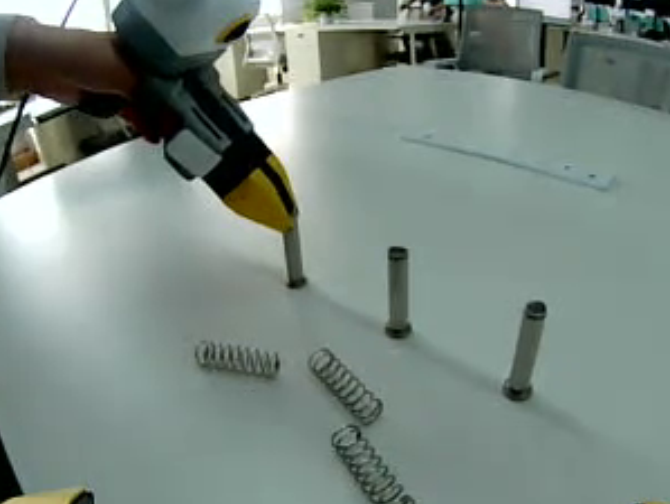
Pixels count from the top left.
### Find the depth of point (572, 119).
733 millimeters.

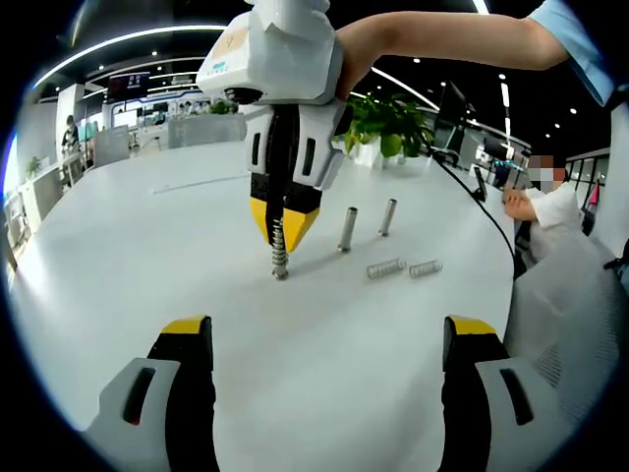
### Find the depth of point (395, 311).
185 millimeters.

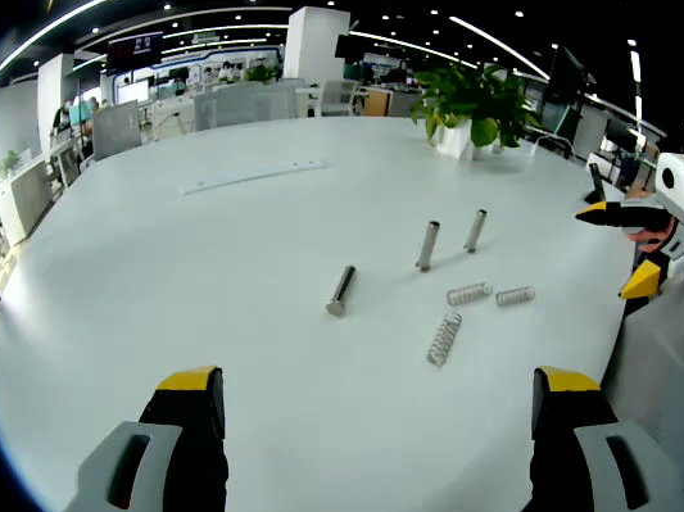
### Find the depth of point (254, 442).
140 millimeters.

